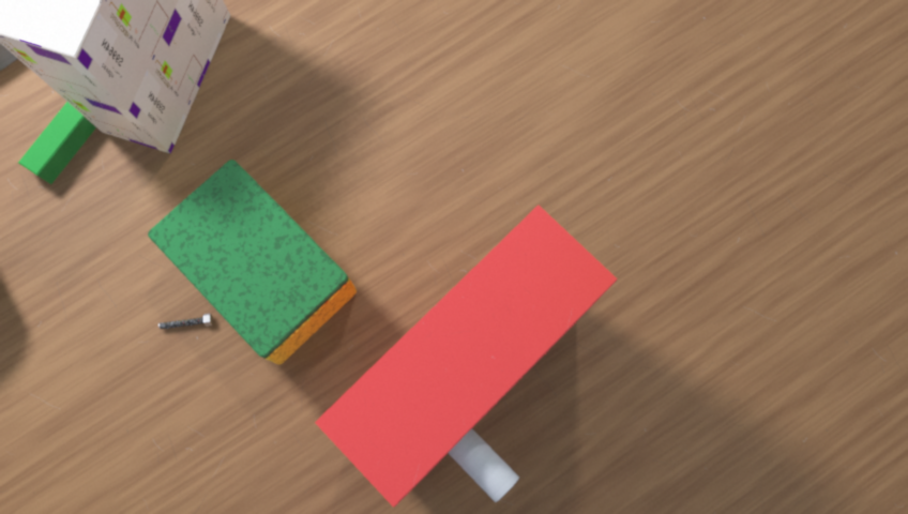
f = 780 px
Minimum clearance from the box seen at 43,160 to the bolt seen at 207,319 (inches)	4.4
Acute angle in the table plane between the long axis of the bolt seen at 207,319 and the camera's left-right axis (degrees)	8
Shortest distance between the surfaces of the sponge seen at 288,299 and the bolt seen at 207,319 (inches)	0.3
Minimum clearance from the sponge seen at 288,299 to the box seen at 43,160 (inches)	3.4
